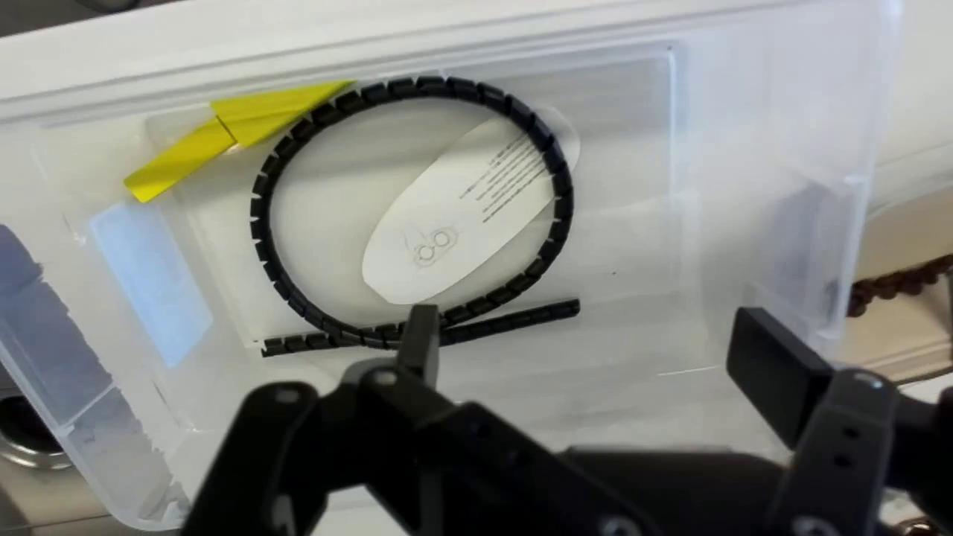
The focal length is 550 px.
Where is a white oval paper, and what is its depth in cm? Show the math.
Location: (453, 216)
Opposite edges: (374, 289), (532, 146)
Size in the image = √((532 - 374)² + (289 - 146)²) = 213 px
Real size ≈ 12.6 cm
Depth = focal length · real size / size in the image = 550 · 12.6 / 213 = 32.5 cm
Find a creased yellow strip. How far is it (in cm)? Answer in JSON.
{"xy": [272, 112], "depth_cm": 25.3}
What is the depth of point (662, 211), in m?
0.309
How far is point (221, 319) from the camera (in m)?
0.335
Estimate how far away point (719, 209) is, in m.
0.304
